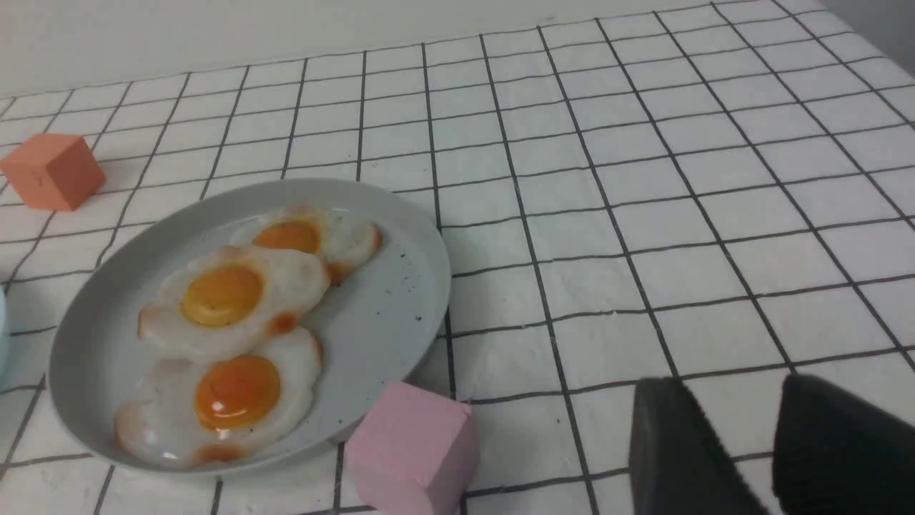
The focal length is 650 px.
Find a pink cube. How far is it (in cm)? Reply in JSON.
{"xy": [412, 447], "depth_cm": 22.7}
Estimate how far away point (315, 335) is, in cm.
31.4
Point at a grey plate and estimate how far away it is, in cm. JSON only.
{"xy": [385, 300], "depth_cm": 32.6}
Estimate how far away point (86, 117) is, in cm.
49.8
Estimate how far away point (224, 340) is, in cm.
29.9
